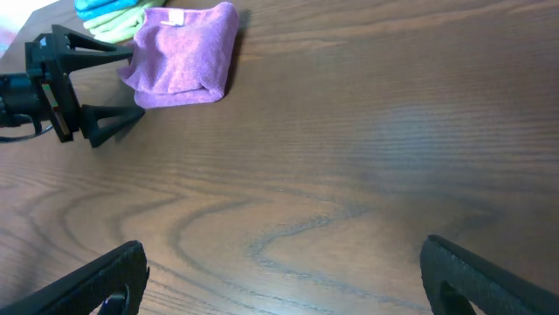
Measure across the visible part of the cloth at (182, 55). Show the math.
Physical size ≈ 13.2 cm
Opposite edges: (131, 59), (231, 52)
Size in the image = sqrt((231 - 131)^2 + (59 - 52)^2) = 100 px
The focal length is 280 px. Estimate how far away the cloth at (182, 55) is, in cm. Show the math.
Distance from the camera = focal length * physical size / size in the image = 280 * 13.2 / 100 = 37.0 cm
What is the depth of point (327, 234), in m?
0.23
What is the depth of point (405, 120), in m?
0.24
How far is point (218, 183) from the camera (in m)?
0.30
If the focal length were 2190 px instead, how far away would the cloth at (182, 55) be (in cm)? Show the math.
Distance from the camera = focal length * physical size / size in the image = 2190 * 13.2 / 100 = 289.1 cm
